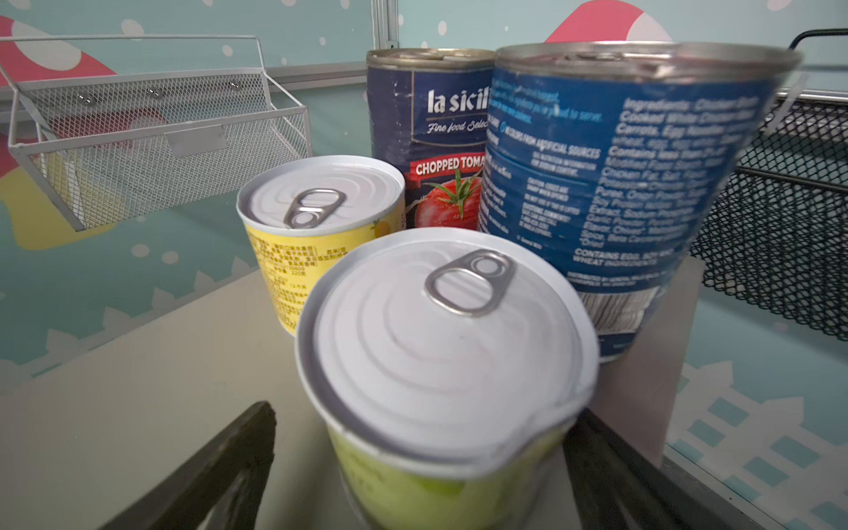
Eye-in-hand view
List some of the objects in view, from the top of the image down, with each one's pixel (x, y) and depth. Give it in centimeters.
- blue soup can: [428, 107], 13.6 cm
- white wire basket: [103, 150], 26.8 cm
- blue soup can: [605, 161], 9.0 cm
- yellow tin can: [300, 217], 12.0 cm
- chopped tomato can: [445, 369], 6.7 cm

